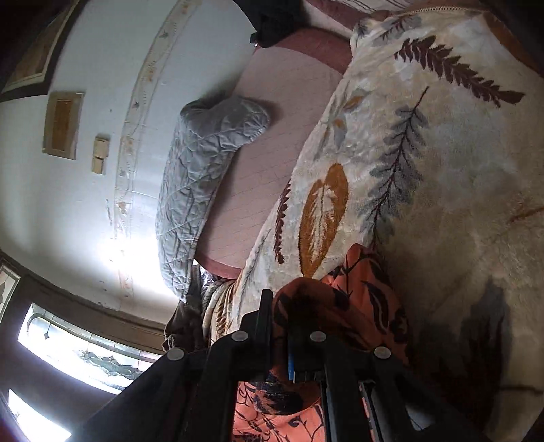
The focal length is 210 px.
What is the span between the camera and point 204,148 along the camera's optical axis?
40.1 cm

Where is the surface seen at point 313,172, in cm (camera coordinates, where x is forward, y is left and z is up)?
(34.1, -6.5, 11.5)

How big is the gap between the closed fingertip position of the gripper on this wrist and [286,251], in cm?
22.9

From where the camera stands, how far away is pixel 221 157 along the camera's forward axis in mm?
425

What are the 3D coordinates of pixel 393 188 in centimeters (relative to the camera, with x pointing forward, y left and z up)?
(17.3, -11.3, 4.9)

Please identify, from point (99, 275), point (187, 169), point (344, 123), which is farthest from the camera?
point (99, 275)

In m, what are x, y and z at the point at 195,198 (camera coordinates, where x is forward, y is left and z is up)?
(0.460, 0.189, 0.097)

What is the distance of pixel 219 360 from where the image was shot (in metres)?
0.063

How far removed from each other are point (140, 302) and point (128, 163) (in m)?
0.990

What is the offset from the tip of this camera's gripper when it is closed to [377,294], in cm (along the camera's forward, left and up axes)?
(1.1, -7.5, -0.5)

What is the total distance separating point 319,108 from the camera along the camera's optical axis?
38.8 cm

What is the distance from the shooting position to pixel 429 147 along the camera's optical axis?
0.137 m

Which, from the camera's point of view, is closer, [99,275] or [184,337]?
[184,337]

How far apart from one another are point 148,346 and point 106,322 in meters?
0.348

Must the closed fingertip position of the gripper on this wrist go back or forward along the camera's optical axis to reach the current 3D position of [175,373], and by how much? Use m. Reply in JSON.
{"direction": "back", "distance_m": 0.074}

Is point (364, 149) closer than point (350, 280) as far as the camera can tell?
No

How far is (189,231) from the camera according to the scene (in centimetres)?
50.7

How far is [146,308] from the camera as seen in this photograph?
4.056ft

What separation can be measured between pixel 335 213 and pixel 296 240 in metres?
0.095

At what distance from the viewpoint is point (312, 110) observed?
1.284 feet

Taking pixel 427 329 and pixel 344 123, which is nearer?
pixel 427 329

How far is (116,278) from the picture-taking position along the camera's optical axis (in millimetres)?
1043

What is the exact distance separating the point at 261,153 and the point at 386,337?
44.1 centimetres

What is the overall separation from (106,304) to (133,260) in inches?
21.39

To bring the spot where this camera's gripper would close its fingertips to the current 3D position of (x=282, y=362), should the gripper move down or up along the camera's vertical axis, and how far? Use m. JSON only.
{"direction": "down", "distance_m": 0.019}

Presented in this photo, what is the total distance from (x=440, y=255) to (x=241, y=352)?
0.454ft

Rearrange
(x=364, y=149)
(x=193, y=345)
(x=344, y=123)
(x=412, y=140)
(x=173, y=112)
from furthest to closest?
1. (x=193, y=345)
2. (x=173, y=112)
3. (x=344, y=123)
4. (x=364, y=149)
5. (x=412, y=140)
